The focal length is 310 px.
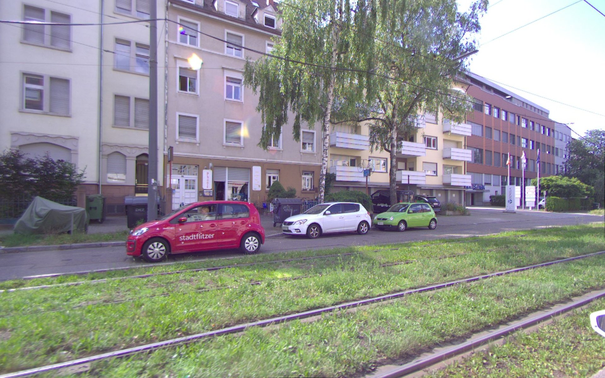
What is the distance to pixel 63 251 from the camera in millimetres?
8578

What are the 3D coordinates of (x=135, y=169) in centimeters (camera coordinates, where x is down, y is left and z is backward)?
(-136, 1125, -2062)

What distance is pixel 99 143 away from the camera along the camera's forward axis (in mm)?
18806

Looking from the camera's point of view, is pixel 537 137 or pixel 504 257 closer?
pixel 504 257

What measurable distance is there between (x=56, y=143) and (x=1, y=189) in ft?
16.6

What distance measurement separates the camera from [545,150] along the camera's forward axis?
78.3 metres

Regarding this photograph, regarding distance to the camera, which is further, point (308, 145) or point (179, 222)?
point (308, 145)

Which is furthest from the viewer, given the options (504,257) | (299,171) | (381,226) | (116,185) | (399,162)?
(399,162)

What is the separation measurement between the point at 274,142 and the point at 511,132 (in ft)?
202

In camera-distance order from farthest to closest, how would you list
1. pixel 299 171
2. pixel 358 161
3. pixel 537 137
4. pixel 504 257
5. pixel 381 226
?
pixel 537 137 → pixel 358 161 → pixel 299 171 → pixel 381 226 → pixel 504 257

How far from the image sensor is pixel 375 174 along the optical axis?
30.4 metres

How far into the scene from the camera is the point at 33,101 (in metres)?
20.0

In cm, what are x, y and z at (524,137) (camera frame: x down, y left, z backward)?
(-1150, -4907, -6942)

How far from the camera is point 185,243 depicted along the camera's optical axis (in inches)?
307

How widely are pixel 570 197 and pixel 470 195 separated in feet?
62.8

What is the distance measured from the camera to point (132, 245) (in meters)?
7.30

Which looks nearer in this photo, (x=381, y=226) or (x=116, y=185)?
(x=381, y=226)

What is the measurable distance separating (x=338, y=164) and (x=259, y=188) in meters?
7.22

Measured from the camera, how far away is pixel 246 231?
337 inches

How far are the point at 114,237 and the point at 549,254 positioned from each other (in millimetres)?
13383

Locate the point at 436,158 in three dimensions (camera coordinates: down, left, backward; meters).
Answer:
(-3.57, -14.87, -34.98)

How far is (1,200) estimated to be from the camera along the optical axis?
1249 centimetres

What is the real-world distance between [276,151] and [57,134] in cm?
1380
